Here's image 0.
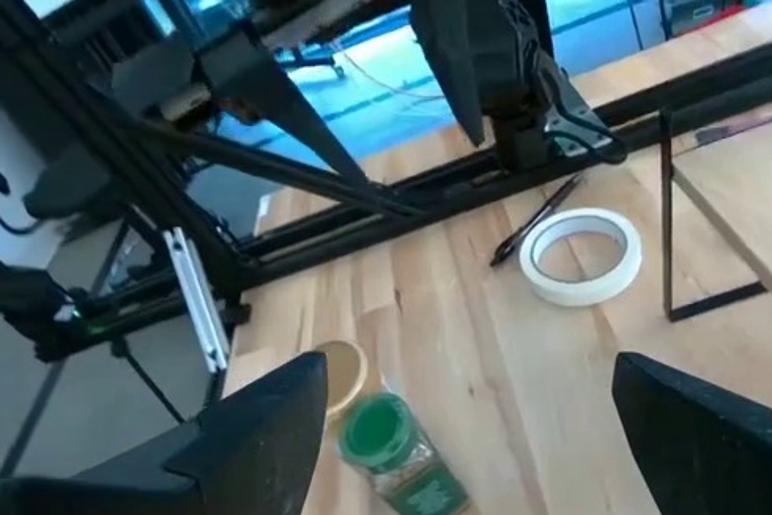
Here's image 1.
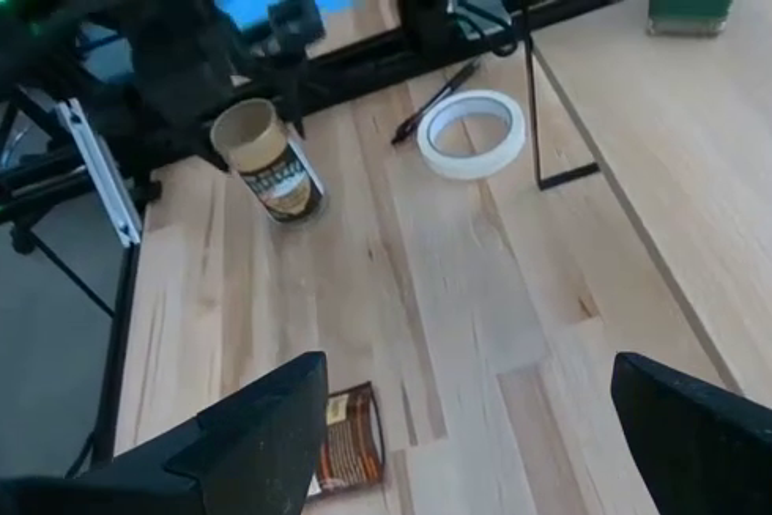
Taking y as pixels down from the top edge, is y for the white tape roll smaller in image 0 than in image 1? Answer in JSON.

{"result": "no"}

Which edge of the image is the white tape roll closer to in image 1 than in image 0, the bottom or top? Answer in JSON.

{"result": "top"}

